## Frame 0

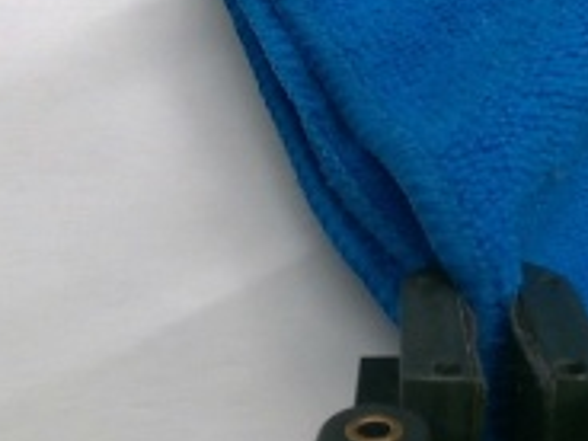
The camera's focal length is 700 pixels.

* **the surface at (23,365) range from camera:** 12.2 cm
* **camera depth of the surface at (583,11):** 13.0 cm
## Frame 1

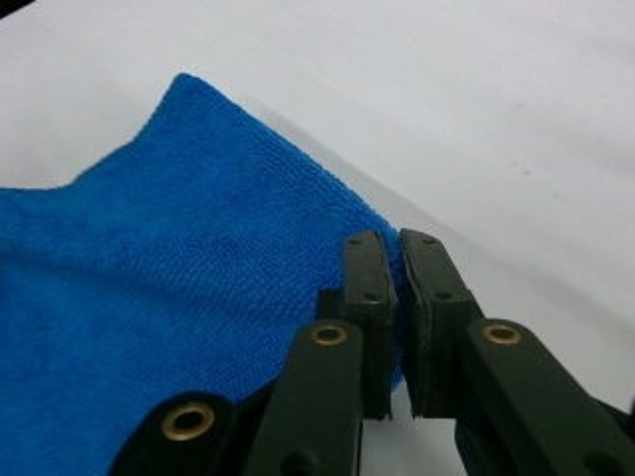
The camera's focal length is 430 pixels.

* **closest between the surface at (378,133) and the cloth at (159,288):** the cloth at (159,288)
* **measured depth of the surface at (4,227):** 18.0 cm
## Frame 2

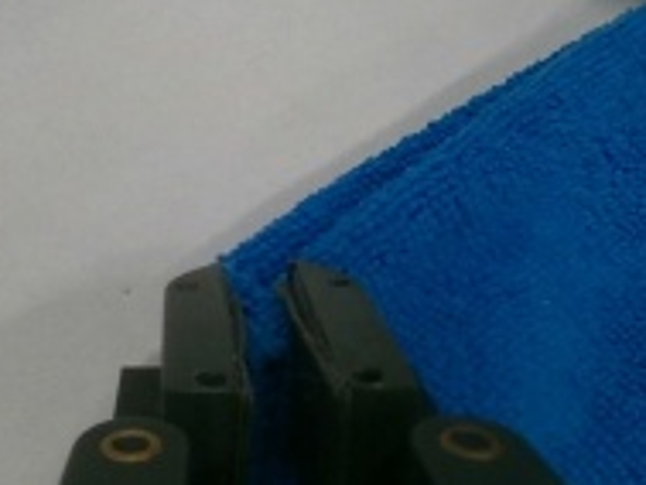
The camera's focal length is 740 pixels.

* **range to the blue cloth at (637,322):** 11.9 cm
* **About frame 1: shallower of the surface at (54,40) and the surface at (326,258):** the surface at (326,258)
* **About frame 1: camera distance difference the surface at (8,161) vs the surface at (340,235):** 10.5 cm
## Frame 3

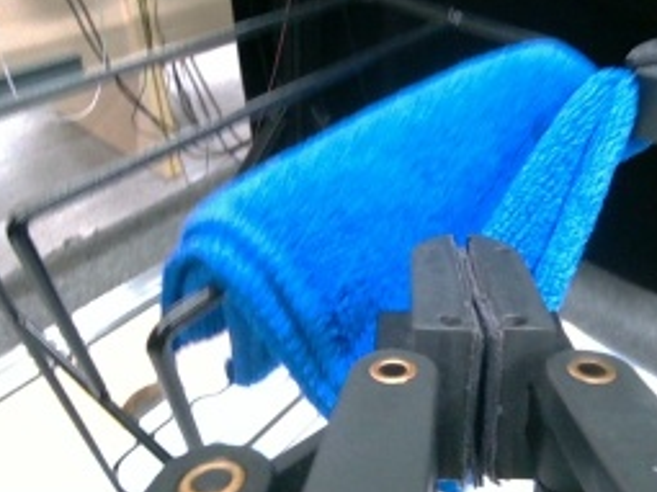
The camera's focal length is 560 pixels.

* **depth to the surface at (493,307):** 7.8 cm
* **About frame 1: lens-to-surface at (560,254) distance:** 14.4 cm
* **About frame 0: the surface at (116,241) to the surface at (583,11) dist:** 9.8 cm
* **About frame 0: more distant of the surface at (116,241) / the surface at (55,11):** the surface at (55,11)
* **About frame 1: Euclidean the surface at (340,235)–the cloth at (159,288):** 6.7 cm
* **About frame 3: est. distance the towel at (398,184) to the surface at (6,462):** 37.6 cm
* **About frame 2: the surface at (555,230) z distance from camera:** 12.5 cm
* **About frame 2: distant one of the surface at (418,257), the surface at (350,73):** the surface at (350,73)
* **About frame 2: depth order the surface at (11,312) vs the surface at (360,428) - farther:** the surface at (11,312)
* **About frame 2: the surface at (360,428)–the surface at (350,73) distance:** 9.2 cm
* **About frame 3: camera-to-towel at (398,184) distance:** 14.2 cm
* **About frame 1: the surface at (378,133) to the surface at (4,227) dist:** 15.8 cm
